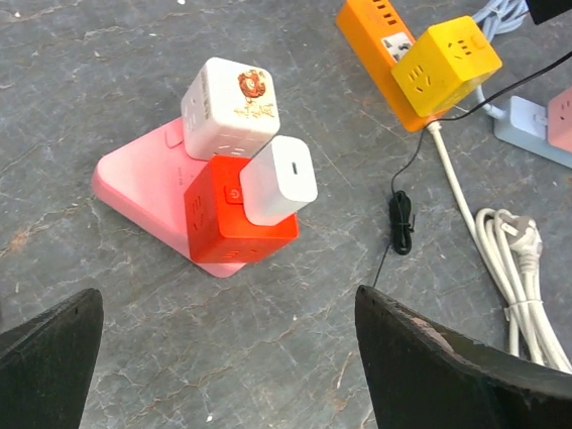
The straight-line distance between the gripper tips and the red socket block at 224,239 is 13.0 centimeters.
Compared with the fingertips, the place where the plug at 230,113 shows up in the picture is higher.
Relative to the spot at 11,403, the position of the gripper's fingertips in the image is higher.
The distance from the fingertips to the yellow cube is 34.6 centimeters.
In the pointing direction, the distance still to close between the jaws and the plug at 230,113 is 18.4 centimeters.
